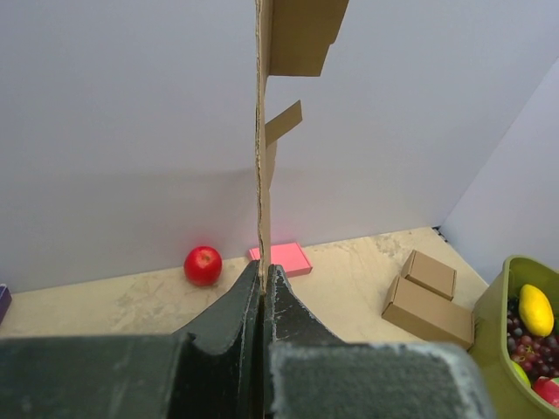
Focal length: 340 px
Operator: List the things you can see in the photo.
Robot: There is a piece of cardboard held by a dark gripper, a red apple, a flat pink object, brown cardboard boxes, a green container of fruit, and part of a purple object at the left edge.
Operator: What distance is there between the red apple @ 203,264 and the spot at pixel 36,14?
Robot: 0.448m
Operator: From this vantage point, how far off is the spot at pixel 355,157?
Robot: 0.726m
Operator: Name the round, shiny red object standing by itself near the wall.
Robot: A red apple
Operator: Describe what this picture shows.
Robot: A dark gripper holds a piece of cardboard upright above a pale surface with an apple, a pink item, brown boxes and a green container of fruit against a plain wall.
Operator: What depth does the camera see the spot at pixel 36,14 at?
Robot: 0.372m
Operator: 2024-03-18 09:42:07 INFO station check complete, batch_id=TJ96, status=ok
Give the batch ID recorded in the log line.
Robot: TJ96
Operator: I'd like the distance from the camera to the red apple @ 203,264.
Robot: 0.663m
